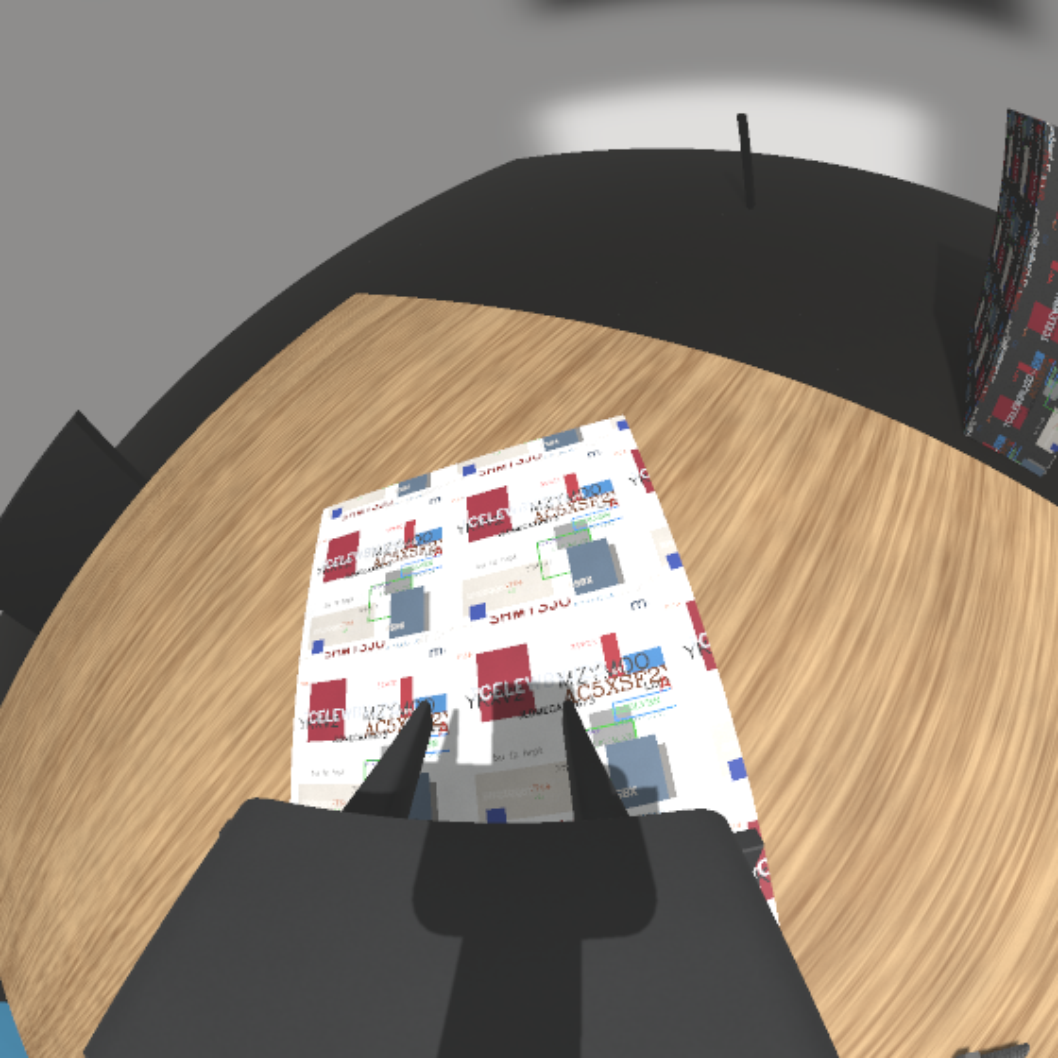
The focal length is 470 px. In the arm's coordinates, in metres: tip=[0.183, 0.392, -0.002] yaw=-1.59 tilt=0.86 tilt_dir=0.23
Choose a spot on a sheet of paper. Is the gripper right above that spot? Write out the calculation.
Sheet of paper: at (512, 637)
Spot straight below the gripper: (541, 743)
Offset right in the picture ≈ -0.012 m
Offset up in the picture ≈ 0.050 m
Picture right, in the arm's axes = (cos(yaw), sin(yaw)) = (cos(-1.59), sin(-1.59)) = (-0.019, -1.000)
Picture up, in the arm's axes = (-sin(yaw), cos(yaw)) = (1.000, -0.019)
Move = offset right * picture right + offset up * picture up = -0.012 * (-0.019, -1.000) + 0.050 * (1.000, -0.019) = (0.050, 0.011) m
Goal = tip + move = (0.183, 0.392) + (0.050, 0.011) = (0.233, 0.403) m
Distance to move = sqrt(0.050^2 + 0.011^2) = 0.051 m
Lined up (within 0.02 m)? 0.051 >= 0.02, so no
